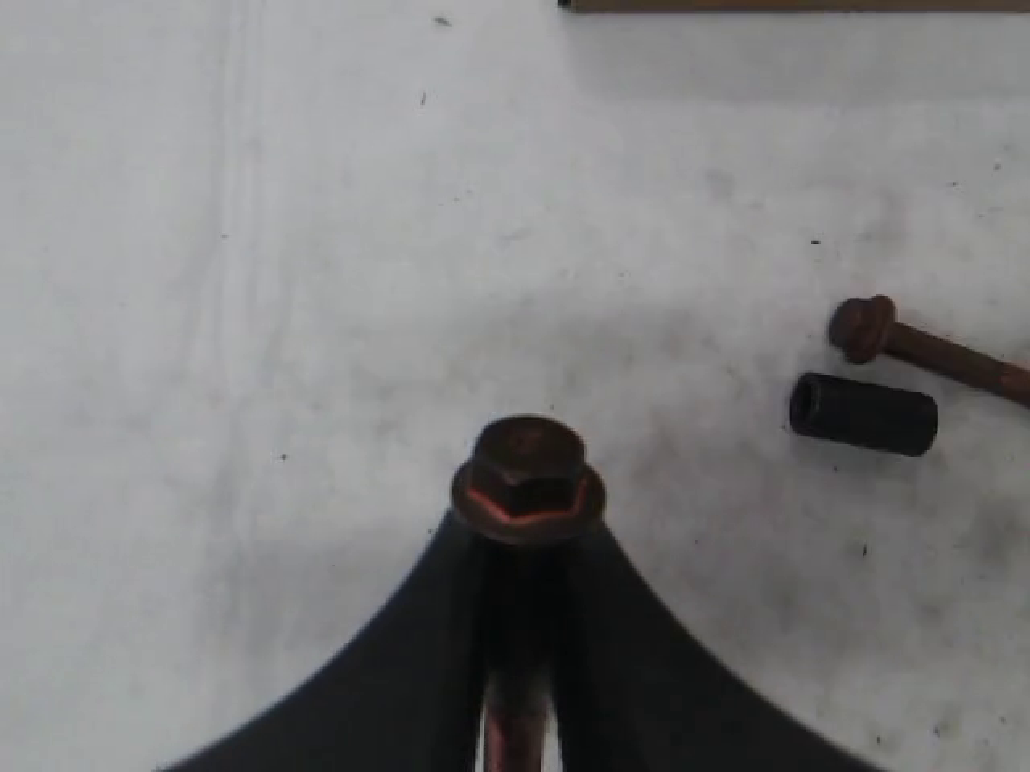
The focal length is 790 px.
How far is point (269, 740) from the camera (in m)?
0.061
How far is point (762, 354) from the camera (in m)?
0.230
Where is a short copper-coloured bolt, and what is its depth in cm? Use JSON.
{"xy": [527, 489], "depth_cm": 9.7}
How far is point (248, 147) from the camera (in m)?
0.229
